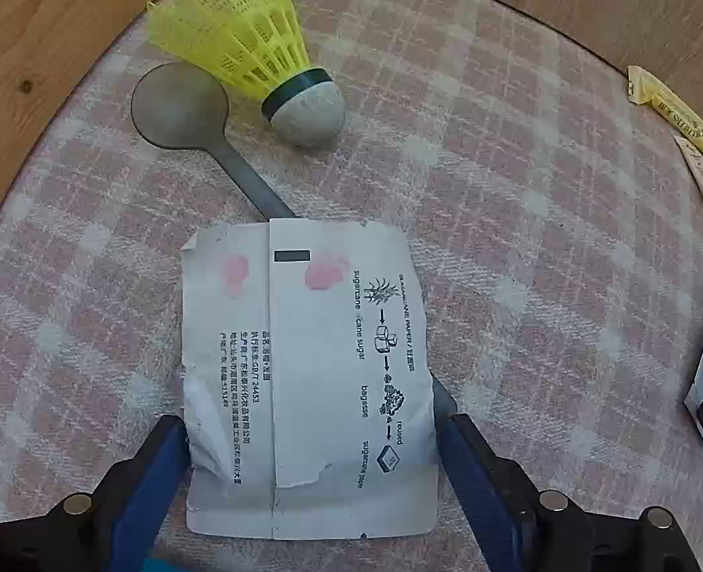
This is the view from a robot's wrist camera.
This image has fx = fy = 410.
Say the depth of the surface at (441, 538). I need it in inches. 4.3 in
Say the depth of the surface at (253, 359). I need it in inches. 4.0 in
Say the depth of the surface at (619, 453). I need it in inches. 4.8 in
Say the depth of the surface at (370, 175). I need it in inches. 5.4 in
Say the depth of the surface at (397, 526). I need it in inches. 4.2 in
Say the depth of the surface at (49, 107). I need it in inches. 5.0 in
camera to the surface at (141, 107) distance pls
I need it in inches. 4.8 in
